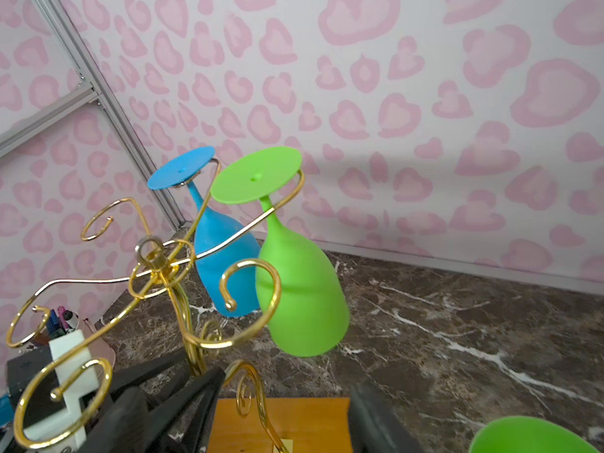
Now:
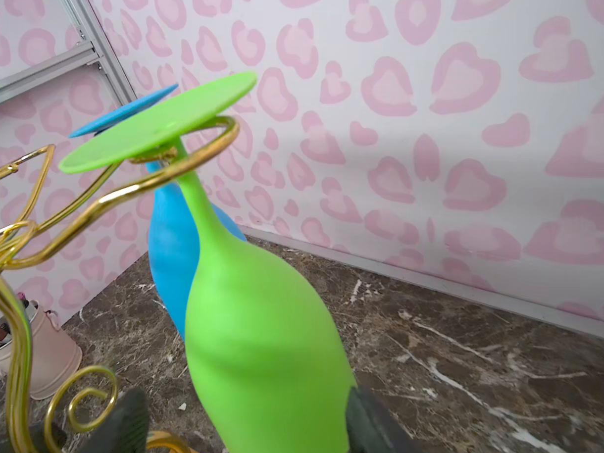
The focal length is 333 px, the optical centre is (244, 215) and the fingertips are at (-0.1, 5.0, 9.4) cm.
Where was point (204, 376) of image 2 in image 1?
[287, 302]
